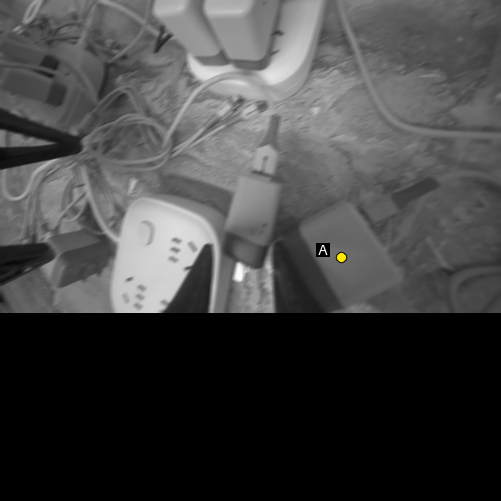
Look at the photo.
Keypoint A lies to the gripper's right.
